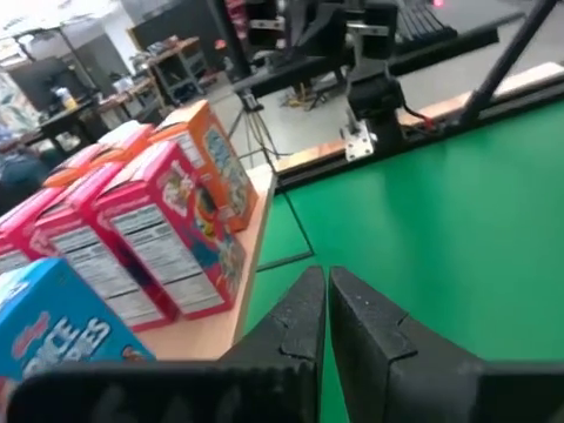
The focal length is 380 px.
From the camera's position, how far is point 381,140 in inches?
27.86

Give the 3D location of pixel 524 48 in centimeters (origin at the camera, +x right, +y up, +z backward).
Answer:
(39.6, 26.5, -60.7)

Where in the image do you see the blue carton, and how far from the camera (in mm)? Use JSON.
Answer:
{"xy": [24, 341], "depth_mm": 161}

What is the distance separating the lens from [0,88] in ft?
13.941

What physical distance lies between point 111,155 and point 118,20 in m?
5.466

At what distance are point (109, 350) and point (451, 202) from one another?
1.581 ft

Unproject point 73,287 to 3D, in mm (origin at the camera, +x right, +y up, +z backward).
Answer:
(-104, -38, -191)

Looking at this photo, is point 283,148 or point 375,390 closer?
point 375,390

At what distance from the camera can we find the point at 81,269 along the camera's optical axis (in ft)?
0.934

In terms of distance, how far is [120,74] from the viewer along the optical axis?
5.043 m

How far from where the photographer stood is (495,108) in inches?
26.84

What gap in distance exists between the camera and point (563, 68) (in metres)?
0.699

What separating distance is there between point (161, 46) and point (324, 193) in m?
5.173

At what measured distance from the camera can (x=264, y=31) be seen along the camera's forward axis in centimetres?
47.7

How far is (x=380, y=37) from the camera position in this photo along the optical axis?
436mm

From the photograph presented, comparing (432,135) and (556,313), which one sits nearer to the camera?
(556,313)

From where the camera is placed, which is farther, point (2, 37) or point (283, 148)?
point (2, 37)

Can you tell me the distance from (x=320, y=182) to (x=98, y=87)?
16.453 feet
